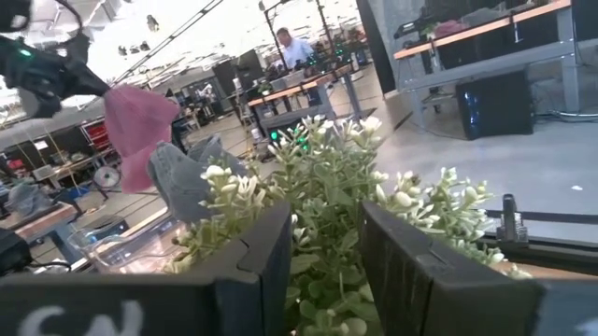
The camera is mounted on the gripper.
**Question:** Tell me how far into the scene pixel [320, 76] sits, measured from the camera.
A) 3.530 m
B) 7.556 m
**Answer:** A

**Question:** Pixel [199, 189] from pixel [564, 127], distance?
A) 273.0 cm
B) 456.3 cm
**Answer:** A

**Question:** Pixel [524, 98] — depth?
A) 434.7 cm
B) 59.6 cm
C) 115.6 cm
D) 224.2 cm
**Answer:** D

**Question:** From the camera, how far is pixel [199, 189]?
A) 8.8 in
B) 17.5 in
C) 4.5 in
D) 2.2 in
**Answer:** B

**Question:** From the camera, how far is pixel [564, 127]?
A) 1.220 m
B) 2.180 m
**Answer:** B

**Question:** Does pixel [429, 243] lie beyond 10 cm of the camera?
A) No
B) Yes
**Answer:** A

